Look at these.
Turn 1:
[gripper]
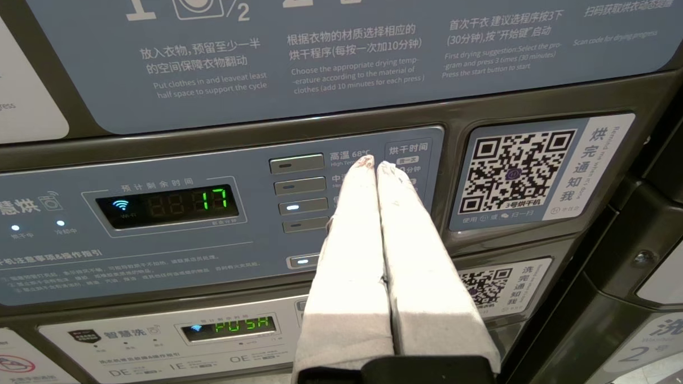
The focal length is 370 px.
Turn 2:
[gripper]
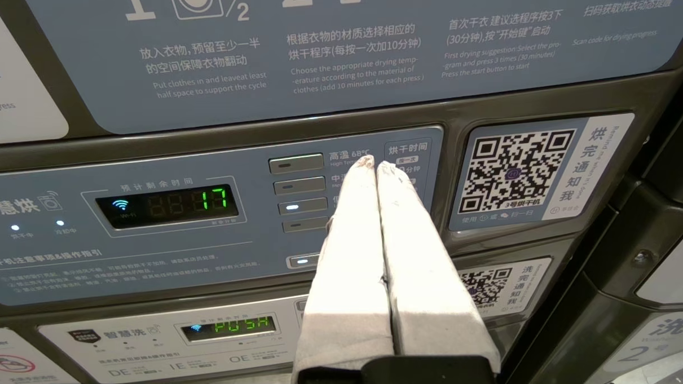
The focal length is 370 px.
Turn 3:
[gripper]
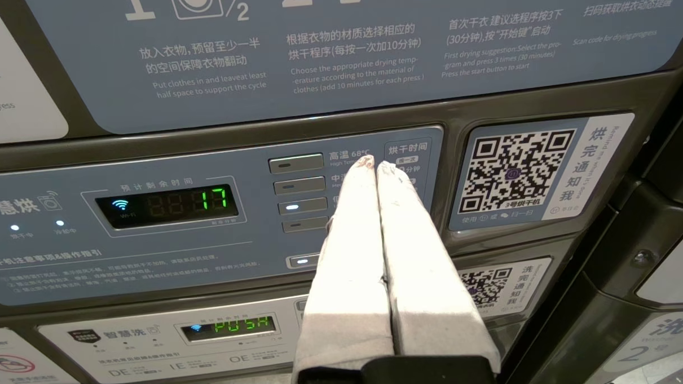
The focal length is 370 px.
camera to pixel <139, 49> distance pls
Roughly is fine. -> Pixel <139, 49> appears at a camera distance of 18 cm.
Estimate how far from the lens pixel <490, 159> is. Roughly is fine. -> Looking through the camera, pixel <490, 159> is about 25 cm away.
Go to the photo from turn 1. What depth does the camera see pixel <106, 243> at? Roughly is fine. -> Pixel <106, 243> appears at a camera distance of 25 cm.
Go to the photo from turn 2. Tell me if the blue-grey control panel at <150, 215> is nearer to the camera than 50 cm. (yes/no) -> yes
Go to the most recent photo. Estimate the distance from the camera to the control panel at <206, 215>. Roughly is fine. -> In camera coordinates, the control panel at <206, 215> has a depth of 25 cm.
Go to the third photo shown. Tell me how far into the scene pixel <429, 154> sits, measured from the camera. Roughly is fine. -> The distance from the camera to pixel <429, 154> comes out to 24 cm.
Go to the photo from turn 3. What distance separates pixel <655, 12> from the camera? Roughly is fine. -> The image puts pixel <655, 12> at a depth of 20 cm.
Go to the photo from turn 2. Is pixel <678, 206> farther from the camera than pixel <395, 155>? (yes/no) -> yes
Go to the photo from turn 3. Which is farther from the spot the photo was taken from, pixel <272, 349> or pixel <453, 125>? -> For pixel <272, 349> versus pixel <453, 125>, the deeper object is pixel <272, 349>.
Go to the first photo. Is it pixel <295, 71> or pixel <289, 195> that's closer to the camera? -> Of pixel <295, 71> and pixel <289, 195>, the shallower in depth is pixel <295, 71>.
